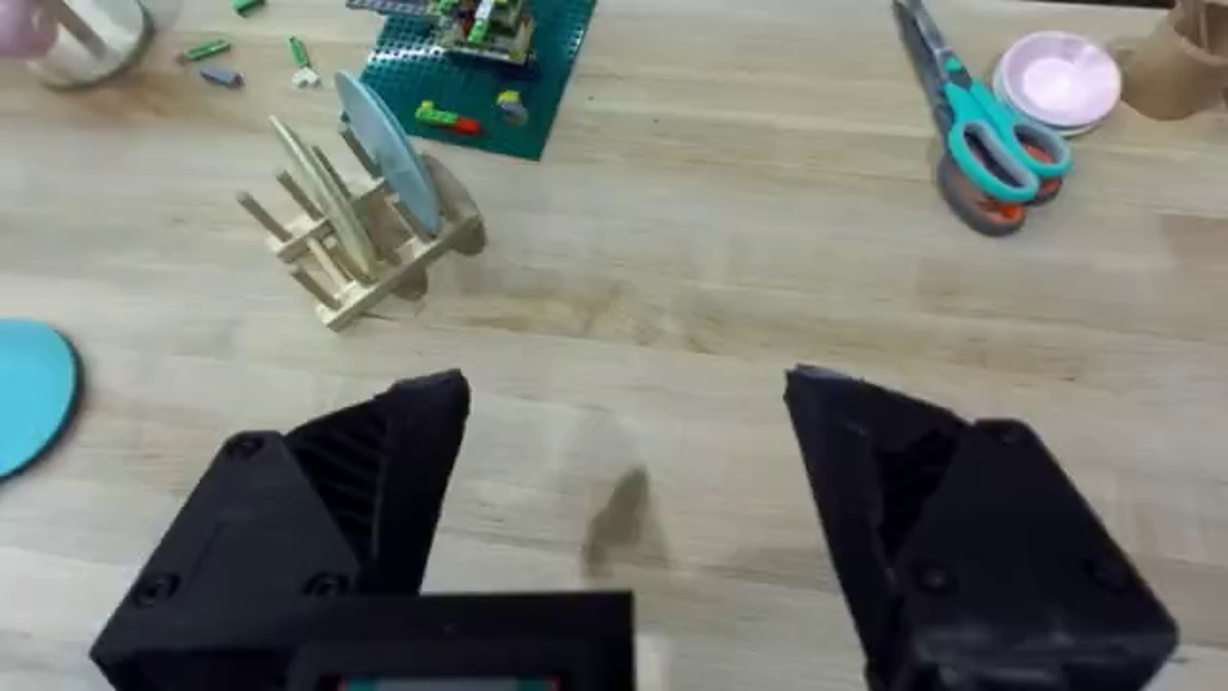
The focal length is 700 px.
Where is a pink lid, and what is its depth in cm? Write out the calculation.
Pixel: (1060, 75)
Endpoints: (1007, 52), (1114, 105)
Apparent size = √((1114 − 1007)² + (105 − 52)²) = 119 px
Physical size ≈ 8.0 cm
Distance = focal length × physical size ÷ apparent size = 700 × 8.0 ÷ 119 = 47.1 cm
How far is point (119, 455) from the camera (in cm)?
46.2
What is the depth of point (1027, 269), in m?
0.469
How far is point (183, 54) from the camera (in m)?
0.572
